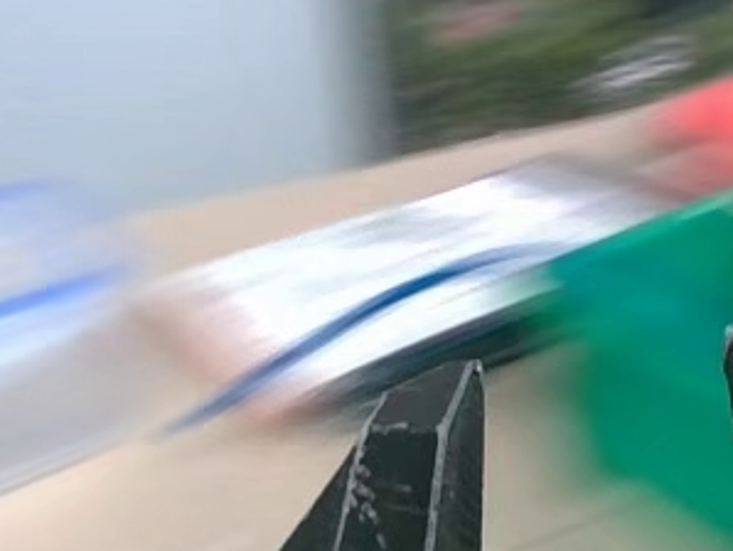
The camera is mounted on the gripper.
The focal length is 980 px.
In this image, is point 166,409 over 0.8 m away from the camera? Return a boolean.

False

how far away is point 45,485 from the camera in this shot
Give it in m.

0.375

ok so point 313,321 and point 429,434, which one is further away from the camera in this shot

point 313,321

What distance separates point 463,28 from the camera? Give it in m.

0.950

